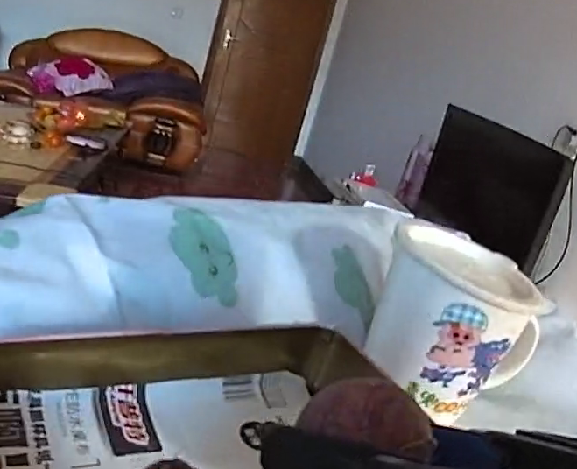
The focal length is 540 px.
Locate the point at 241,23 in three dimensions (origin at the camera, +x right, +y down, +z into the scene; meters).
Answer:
(-0.307, -1.766, 4.200)

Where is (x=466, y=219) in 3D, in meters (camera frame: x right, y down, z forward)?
(0.654, -0.081, 1.906)

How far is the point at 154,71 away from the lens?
11.750 ft

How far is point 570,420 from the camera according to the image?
1.085 ft

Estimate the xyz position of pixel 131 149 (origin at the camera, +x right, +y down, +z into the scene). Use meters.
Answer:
(-0.944, -0.555, 3.222)

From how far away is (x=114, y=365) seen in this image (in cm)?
21.9

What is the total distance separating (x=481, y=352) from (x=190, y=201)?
0.197 metres

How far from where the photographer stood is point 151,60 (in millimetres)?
3711

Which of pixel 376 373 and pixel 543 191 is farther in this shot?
pixel 543 191

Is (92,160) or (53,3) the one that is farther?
(53,3)

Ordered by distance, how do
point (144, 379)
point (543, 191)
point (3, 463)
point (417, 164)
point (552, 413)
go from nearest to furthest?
point (3, 463), point (144, 379), point (552, 413), point (543, 191), point (417, 164)

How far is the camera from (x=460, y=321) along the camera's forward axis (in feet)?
0.897

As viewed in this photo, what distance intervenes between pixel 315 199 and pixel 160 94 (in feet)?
4.295

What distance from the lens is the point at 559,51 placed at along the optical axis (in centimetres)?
178.6

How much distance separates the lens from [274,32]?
428.9 centimetres

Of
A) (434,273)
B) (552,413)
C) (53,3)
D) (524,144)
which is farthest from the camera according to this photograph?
(53,3)

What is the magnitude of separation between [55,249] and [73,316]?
1.46 inches

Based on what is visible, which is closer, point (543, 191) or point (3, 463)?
point (3, 463)

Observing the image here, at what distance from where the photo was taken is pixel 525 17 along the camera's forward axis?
2.009 meters

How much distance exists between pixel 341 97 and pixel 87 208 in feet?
13.015

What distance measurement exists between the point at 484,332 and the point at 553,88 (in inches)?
74.45

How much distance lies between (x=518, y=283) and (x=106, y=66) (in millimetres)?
3752

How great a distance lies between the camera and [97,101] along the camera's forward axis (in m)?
3.089
